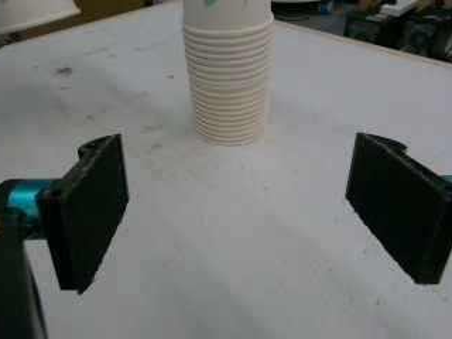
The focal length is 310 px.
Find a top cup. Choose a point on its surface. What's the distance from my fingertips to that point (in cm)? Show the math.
Where the fingertips would meet: pixel (237, 187), depth ≈ 11.2 cm
Top cup: pixel (216, 16), depth ≈ 21.0 cm
Forward = object depth - fingertip depth = 21.0 - 11.2 = 9.8 cm
Right of the fingertips ≈ -0.6 cm
Down from the fingertips ≈ -11.1 cm
Total distance = √(forward² + right² + down²) = √(9.8² + (-0.6)² + (-11.1)²) = 14.8 cm
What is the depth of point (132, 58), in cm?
44.8
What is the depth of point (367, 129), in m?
0.288
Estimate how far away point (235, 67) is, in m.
0.233
